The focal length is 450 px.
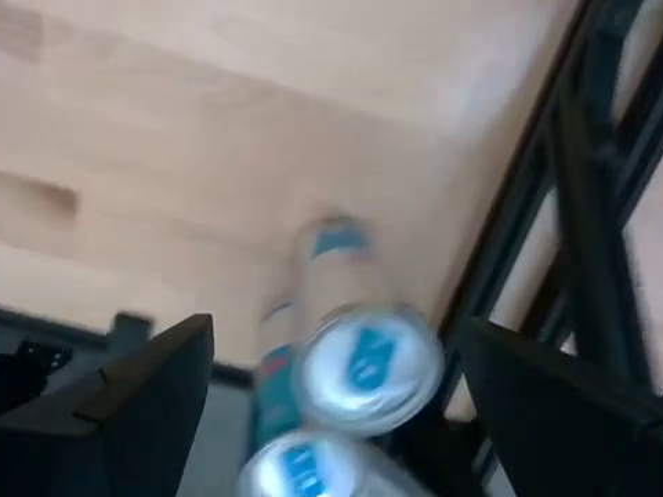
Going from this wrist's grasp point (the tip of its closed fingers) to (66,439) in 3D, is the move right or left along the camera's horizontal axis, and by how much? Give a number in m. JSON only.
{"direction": "left", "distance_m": 0.031}

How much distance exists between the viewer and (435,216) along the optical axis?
292mm

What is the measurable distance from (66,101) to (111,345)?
0.157 metres

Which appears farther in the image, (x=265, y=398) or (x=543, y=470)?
(x=265, y=398)

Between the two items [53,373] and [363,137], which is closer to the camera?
[363,137]

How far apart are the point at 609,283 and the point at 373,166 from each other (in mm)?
139

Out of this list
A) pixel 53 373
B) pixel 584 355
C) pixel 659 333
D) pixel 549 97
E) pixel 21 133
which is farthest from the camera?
pixel 659 333

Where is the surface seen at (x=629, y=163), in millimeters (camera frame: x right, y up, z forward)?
(173, 50, 275)

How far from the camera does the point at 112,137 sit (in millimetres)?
255

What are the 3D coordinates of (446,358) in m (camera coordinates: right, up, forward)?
(0.077, -0.074, 0.310)

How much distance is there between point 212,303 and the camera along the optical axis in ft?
0.967

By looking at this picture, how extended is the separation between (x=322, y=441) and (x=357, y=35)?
21.1 centimetres

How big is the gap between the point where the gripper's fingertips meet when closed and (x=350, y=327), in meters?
0.054

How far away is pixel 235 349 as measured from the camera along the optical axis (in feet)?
1.010

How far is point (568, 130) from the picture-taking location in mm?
235

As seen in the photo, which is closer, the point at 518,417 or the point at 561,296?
the point at 518,417

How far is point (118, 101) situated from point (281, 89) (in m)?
0.095

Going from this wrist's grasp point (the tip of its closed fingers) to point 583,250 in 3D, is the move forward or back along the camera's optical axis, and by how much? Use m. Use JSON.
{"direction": "forward", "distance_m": 0.096}

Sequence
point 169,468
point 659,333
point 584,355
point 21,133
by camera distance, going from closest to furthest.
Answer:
point 169,468, point 584,355, point 21,133, point 659,333

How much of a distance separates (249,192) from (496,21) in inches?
6.77

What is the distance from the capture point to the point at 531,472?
83 millimetres

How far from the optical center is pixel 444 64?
0.865ft

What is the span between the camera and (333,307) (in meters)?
0.174

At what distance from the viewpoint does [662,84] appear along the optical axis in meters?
0.264

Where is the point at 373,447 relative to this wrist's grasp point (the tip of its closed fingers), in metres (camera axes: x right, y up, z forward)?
(0.016, -0.067, 0.086)

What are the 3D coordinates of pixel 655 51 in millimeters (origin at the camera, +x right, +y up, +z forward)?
(184, 112, 270)

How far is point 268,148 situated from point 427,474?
0.212m
